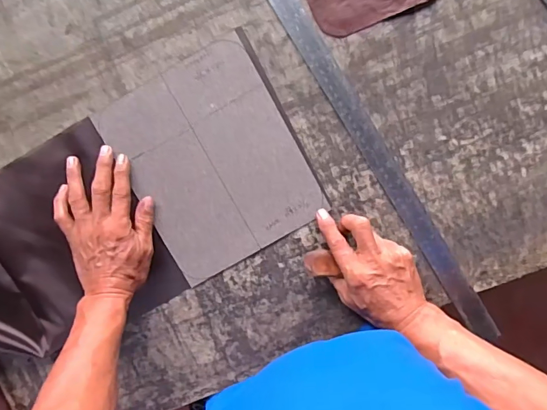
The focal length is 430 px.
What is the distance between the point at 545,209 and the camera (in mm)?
524

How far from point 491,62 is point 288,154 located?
25.1 centimetres

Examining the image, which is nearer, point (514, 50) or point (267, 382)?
point (267, 382)

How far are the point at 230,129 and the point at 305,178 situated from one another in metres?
0.10

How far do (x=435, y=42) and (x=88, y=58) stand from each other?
39.0 cm

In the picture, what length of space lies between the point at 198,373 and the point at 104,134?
307 millimetres

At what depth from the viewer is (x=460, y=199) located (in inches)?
20.42

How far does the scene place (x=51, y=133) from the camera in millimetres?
496

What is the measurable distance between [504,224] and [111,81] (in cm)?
48.5

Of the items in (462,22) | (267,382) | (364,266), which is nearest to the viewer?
(267,382)

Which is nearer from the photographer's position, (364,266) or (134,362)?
(364,266)

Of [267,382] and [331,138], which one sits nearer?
[267,382]

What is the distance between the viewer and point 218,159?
50.4cm

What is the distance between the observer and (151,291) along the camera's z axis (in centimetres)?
50.8

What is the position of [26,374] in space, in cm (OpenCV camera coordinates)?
(-30.8, 21.2, 51.4)

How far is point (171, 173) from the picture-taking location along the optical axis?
0.50 meters

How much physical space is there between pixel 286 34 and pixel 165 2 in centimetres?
13.9

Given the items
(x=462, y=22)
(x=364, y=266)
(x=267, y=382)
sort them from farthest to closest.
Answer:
1. (x=462, y=22)
2. (x=364, y=266)
3. (x=267, y=382)

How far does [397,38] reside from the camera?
506 millimetres

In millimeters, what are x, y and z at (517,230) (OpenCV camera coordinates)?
(287, 32, 522)

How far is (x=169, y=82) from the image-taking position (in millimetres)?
497

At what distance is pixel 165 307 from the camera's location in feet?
1.68

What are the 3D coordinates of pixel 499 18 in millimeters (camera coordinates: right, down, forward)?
(250, -204, 509)
